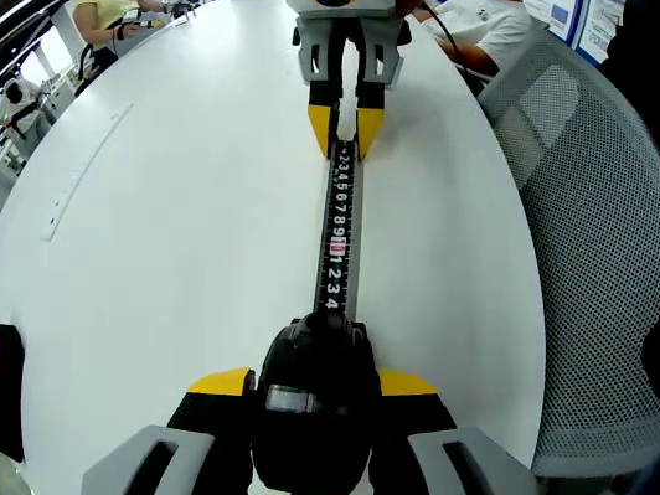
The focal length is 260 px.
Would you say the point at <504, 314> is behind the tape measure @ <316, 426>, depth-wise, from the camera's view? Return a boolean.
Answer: true
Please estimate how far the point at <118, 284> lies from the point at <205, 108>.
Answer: 10.1 in
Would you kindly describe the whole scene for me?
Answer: Two grippers with yellow-tipped fingers are handling a black tape measure over a white table, with one holding the case and the other at the end of the extended tape. A ruler-like strip lies on the left side of the table, and a grey mesh chair stands on the right. A few people are partly visible in the background.
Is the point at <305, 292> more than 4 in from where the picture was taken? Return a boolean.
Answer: true
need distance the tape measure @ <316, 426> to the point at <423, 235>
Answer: 6.5 in
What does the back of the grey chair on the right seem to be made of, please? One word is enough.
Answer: Mesh
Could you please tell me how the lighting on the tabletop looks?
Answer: Very bright, slightly overexposed
